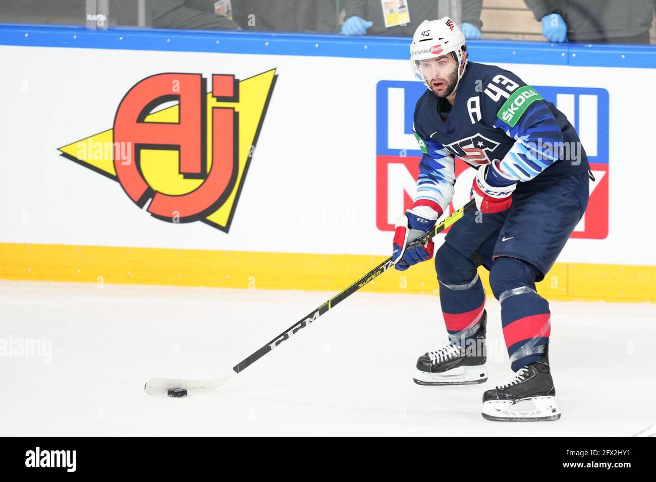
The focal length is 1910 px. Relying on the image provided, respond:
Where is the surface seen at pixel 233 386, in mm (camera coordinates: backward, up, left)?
(-6777, -515, 333)

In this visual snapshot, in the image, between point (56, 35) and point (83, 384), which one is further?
point (56, 35)

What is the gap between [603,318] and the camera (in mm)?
8727

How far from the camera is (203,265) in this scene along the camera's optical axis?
9586mm

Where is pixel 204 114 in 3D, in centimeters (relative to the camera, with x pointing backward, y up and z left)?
(-951, 63, 61)

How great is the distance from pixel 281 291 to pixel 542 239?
3533mm

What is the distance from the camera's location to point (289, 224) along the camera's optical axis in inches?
375

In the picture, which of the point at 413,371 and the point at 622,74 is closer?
the point at 413,371

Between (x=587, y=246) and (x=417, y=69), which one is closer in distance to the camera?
(x=417, y=69)

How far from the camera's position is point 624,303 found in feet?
30.1

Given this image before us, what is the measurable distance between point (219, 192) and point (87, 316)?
1.19 meters

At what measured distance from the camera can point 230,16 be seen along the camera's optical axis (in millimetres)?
9680

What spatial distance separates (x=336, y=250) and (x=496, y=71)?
3.31 metres

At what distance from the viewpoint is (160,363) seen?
24.1ft

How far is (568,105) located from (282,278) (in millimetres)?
1658

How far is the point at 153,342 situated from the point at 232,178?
177 cm

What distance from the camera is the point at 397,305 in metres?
9.16

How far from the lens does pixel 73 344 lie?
7.83 metres

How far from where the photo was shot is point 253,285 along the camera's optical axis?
9594 mm

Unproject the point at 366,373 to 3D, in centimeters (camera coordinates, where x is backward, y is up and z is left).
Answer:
(-719, -50, -14)
